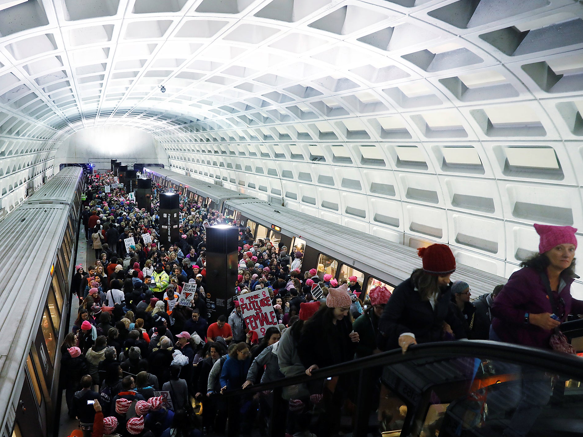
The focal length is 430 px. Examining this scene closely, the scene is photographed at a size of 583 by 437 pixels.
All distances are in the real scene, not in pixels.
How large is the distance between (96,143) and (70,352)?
204 feet

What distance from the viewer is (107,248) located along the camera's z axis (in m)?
15.3

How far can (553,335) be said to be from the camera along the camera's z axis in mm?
2696

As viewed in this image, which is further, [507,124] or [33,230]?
[33,230]

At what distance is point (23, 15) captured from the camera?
8.70m

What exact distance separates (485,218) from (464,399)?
10.2 metres

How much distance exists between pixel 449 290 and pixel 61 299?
1079 centimetres

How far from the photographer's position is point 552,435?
5.75 ft

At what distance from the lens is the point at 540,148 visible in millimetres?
9693

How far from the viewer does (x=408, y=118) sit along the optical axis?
12.1m

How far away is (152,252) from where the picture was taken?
14.9 m

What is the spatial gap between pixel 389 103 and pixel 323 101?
354cm

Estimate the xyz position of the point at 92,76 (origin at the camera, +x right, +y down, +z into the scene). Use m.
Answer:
(-7.37, -5.28, 16.17)

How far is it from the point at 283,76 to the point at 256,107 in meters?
5.15

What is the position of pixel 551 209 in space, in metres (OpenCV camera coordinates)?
(6.04, -0.22, 9.96)

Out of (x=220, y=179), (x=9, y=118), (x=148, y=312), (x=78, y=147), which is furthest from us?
(x=78, y=147)

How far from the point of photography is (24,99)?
1736 cm

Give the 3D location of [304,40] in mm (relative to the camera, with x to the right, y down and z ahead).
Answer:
(327, -4596, 11182)

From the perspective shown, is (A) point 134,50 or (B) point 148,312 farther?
(A) point 134,50

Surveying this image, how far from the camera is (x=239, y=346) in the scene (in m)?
5.35

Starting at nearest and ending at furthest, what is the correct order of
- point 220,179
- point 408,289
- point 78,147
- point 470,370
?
point 470,370
point 408,289
point 220,179
point 78,147

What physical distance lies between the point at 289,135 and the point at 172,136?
101 feet

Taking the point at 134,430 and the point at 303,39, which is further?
the point at 303,39
